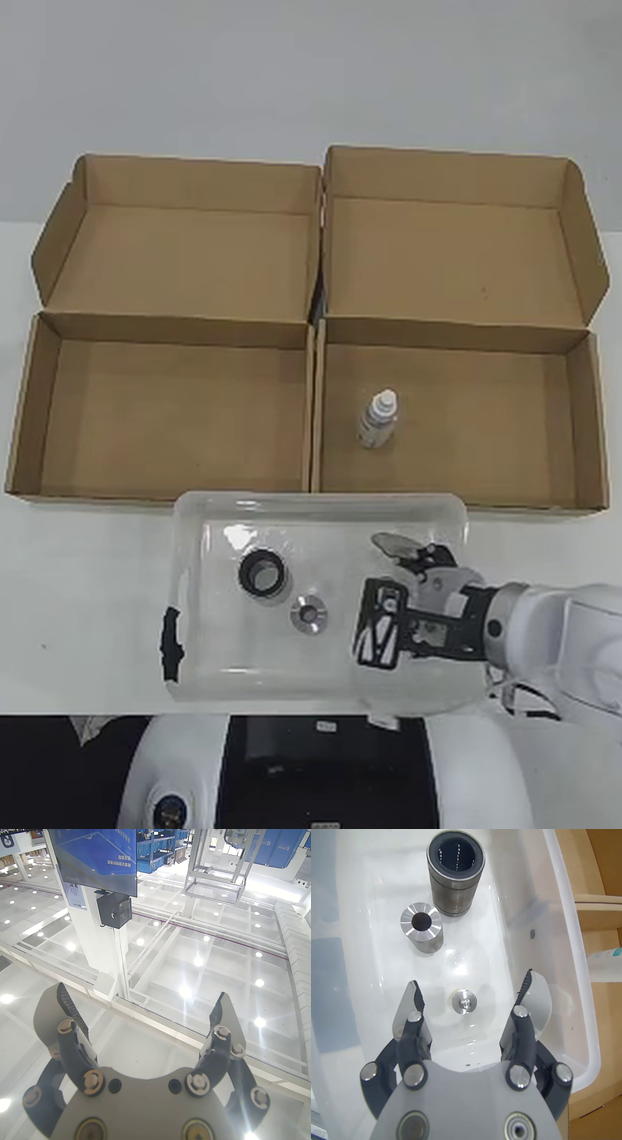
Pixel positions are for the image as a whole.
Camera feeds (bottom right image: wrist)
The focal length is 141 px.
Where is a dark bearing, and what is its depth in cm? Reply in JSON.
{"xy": [456, 885], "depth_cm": 12.3}
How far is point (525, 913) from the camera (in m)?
0.151
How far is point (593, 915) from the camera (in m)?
0.158
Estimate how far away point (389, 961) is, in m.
0.171
